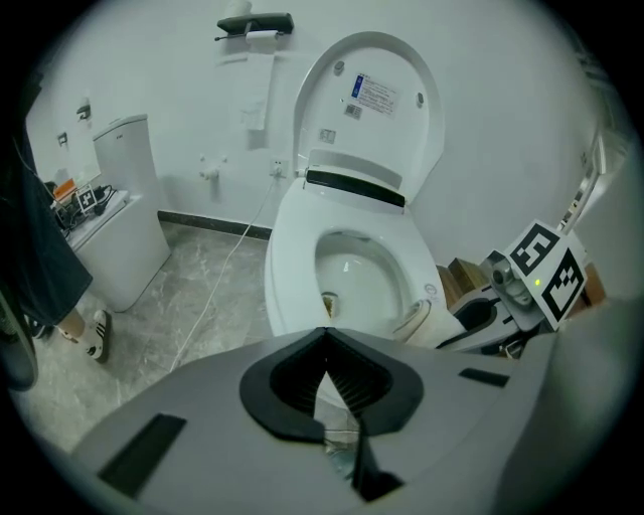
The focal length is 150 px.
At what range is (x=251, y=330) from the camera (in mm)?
520

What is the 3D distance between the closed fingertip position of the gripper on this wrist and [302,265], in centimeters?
14.5

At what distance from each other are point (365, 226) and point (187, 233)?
108.9 cm

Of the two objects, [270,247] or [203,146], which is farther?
[203,146]

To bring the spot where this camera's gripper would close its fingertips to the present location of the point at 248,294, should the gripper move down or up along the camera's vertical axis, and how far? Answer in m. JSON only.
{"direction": "down", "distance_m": 0.121}

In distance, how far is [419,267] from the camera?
1.041 feet

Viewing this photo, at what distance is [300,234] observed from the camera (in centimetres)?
29.0

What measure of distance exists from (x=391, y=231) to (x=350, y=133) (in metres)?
0.311

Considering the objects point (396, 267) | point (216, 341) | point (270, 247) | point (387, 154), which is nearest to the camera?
point (270, 247)

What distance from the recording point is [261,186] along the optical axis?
0.688m

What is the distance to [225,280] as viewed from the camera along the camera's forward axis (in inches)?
25.63

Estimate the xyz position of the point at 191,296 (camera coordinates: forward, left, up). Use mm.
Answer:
(544, 586, -183)

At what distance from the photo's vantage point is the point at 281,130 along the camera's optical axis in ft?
1.691

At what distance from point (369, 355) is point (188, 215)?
121.3 cm

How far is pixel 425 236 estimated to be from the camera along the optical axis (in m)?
0.827

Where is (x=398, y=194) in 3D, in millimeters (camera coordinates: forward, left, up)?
(412, -230, 184)

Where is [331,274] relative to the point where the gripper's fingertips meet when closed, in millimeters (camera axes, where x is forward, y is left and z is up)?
(417, -23, -12)

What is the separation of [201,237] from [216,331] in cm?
63.2

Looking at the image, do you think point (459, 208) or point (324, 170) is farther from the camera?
point (459, 208)

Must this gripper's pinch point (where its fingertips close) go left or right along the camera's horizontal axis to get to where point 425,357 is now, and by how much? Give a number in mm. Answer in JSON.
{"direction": "right", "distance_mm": 39}

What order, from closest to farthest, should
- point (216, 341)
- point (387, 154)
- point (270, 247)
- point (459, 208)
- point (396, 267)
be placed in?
point (270, 247) → point (396, 267) → point (387, 154) → point (216, 341) → point (459, 208)

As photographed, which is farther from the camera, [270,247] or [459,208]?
[459,208]

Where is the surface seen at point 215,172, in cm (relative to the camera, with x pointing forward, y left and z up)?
(61.8, 53.9, 42.0)

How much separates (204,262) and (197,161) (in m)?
0.540

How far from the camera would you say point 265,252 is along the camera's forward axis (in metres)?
0.831

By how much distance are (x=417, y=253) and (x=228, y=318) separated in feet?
2.265

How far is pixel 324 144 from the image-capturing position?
1.248ft
